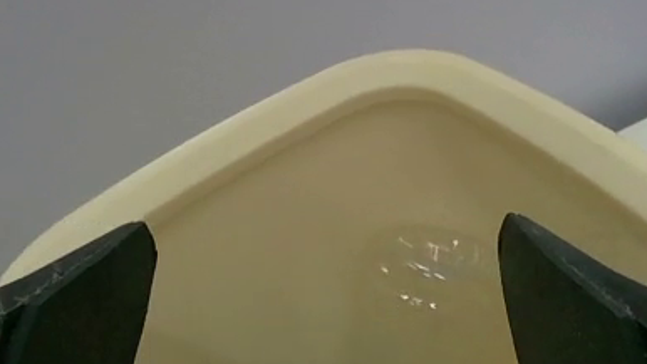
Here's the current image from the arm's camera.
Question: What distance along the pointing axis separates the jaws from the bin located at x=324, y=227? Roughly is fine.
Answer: 9 centimetres

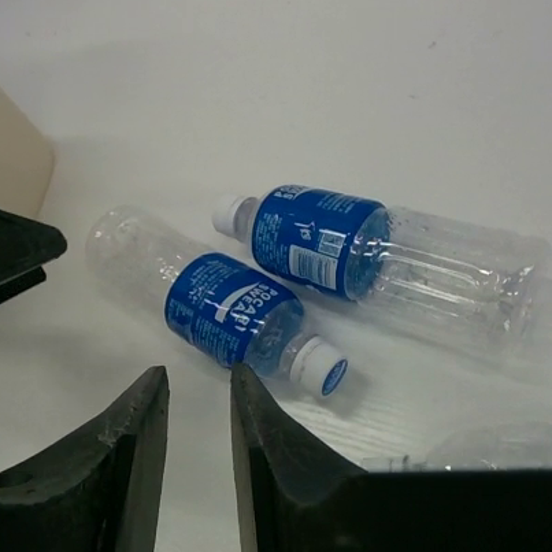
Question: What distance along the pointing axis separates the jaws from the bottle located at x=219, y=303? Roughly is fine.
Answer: 13 centimetres

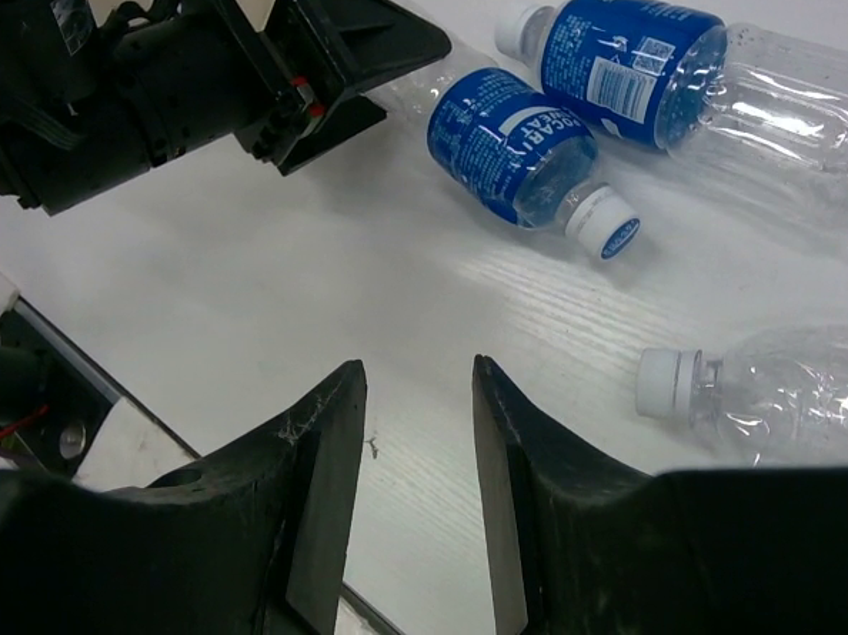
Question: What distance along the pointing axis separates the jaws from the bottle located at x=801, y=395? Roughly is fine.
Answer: 3 centimetres

